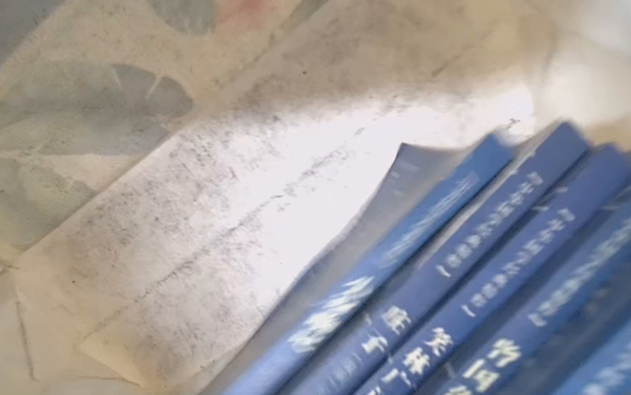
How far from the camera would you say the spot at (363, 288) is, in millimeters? 135
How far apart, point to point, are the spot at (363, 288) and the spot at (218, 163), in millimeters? 104
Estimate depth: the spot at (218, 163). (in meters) 0.216
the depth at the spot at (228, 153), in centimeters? 21.5
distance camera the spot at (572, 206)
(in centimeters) 11.5
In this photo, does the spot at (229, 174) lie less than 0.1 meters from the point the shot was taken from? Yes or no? no
